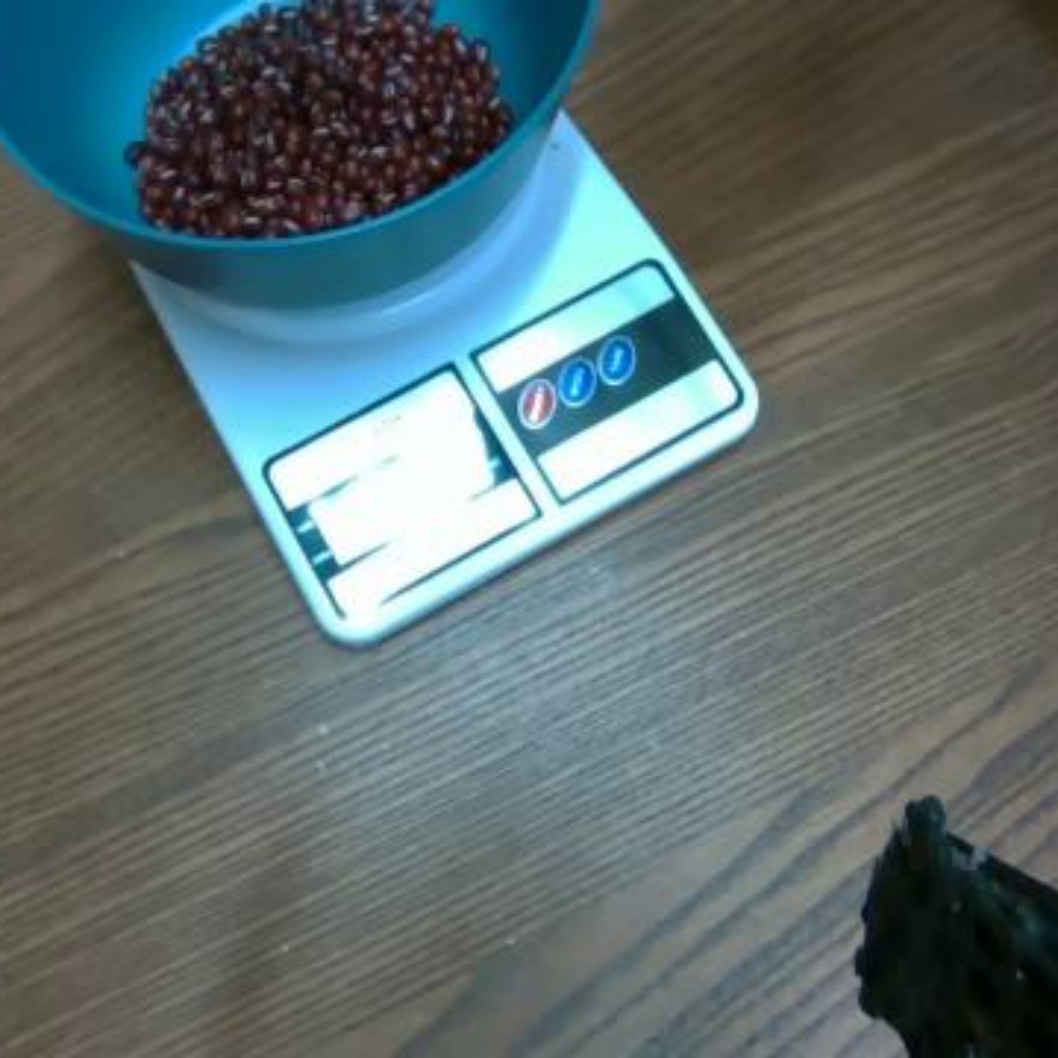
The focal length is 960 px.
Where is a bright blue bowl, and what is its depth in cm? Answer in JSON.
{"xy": [286, 133], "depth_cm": 29.2}
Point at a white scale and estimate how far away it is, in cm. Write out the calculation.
Position in the image: (474, 442)
Endpoints: (240, 463), (662, 243)
Size in pixels = √((662 - 240)² + (463 - 243)²) = 476 px
Real size ≈ 15.0 cm
Depth = focal length · real size / size in pixels = 960 · 15.0 / 476 = 30.3 cm
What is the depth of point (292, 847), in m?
0.278
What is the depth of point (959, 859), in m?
0.082
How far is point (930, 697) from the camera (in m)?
0.278
